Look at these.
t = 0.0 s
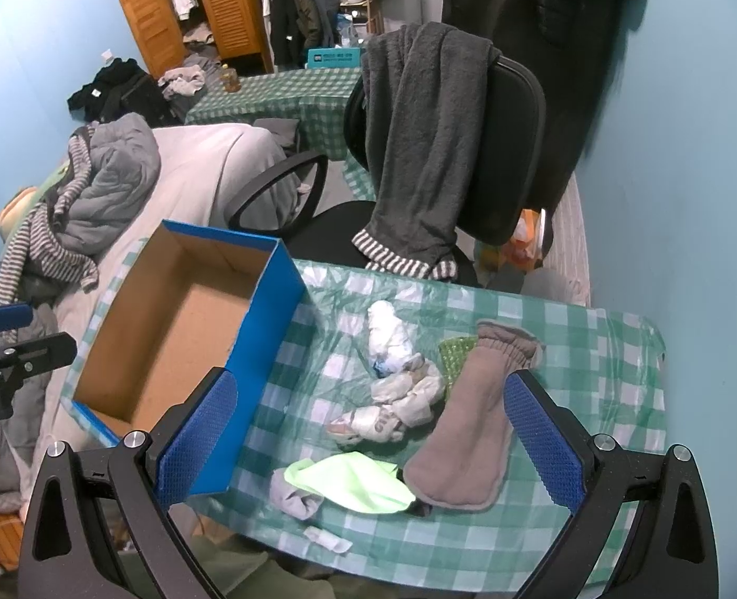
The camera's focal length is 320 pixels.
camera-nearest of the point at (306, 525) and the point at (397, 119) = The point at (306, 525)
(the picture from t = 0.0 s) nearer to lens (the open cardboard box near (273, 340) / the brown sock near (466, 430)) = The brown sock
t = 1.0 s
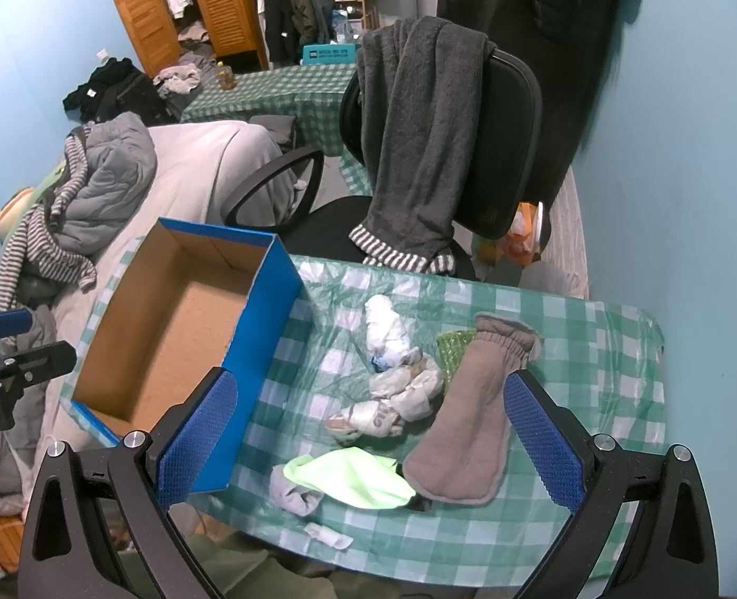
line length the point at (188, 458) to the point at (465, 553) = 35.4 centimetres
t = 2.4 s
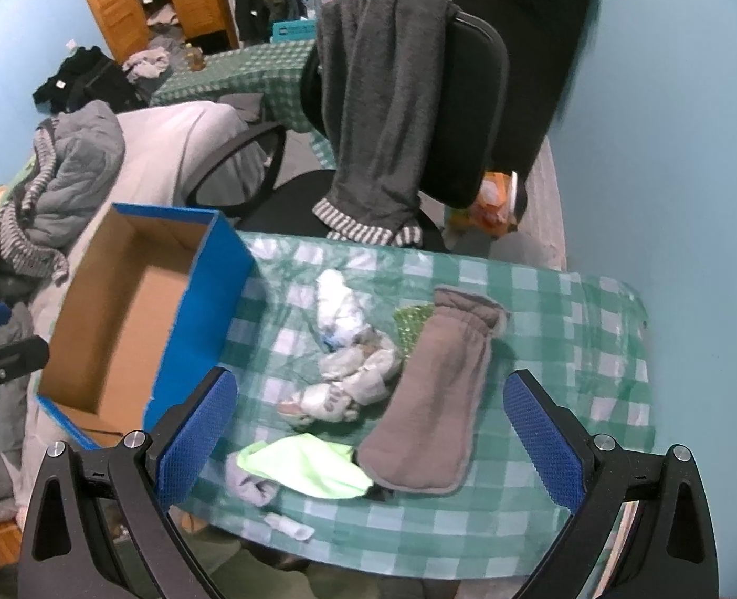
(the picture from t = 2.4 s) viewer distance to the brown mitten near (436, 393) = 28.4 centimetres
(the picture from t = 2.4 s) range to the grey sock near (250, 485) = 27.1 centimetres
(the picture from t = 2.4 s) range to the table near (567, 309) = 35.9 centimetres
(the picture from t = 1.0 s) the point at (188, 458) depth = 7.3 centimetres
